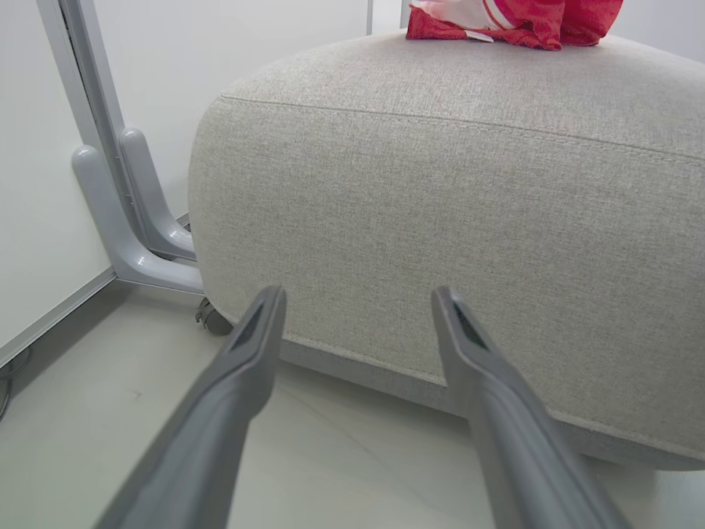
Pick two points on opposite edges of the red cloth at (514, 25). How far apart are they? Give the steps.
True span ≈ 17.1 cm
Edges: (409, 25), (610, 25)
Span in pixels = 610 − 409 = 201 px
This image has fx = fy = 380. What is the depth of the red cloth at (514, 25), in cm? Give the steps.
Depth = focal length × true span ÷ span in pixels = 380 × 17.1 ÷ 201 = 32.3 cm
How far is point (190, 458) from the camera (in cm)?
6.3
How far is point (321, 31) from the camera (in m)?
1.02
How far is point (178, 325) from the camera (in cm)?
56.0
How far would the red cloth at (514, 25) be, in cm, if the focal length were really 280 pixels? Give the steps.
Depth = focal length × true span ÷ span in pixels = 280 × 17.1 ÷ 201 = 23.8 cm
